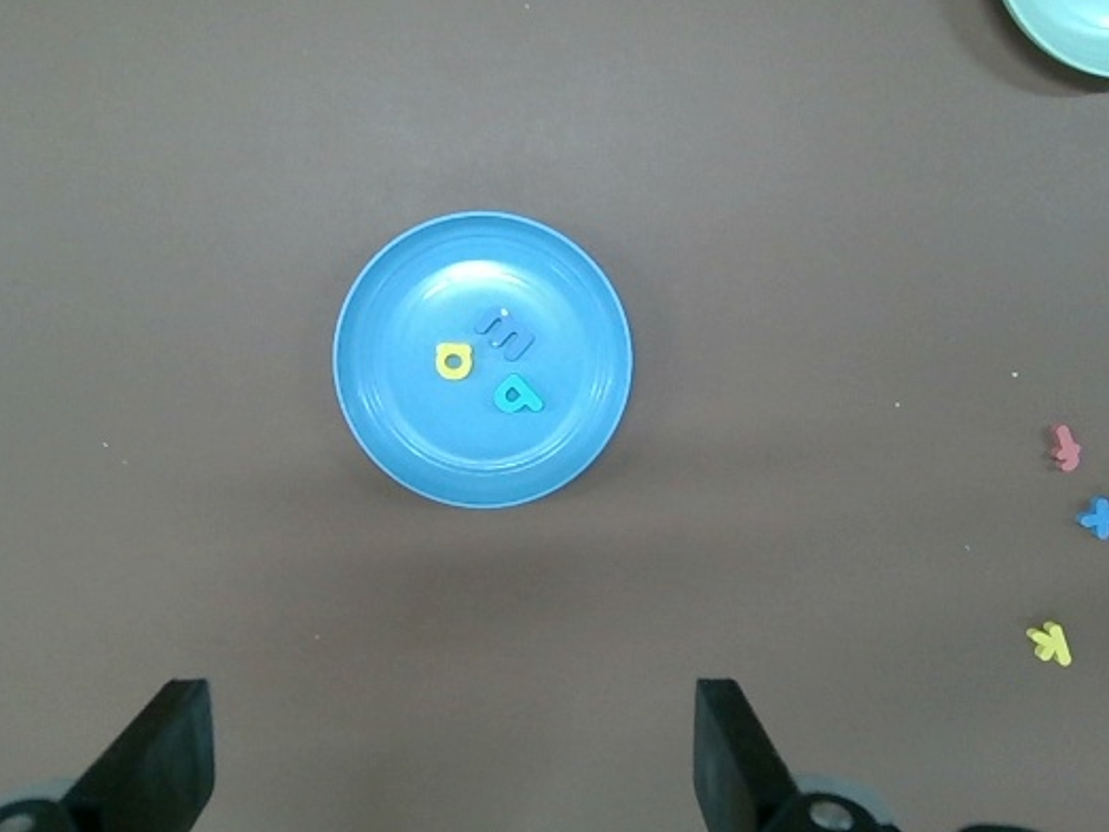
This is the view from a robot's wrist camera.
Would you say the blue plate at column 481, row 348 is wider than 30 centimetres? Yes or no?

no

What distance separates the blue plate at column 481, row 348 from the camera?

Looks like 55.6 centimetres.

